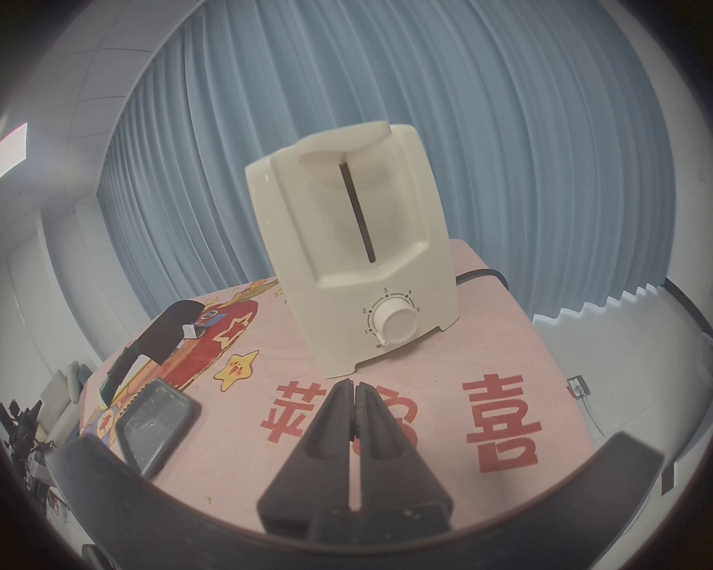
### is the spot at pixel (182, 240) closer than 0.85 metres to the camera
no

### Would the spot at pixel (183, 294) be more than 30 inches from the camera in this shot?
yes

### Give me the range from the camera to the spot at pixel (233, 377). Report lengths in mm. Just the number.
177

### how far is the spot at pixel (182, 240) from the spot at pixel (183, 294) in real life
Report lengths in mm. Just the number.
639

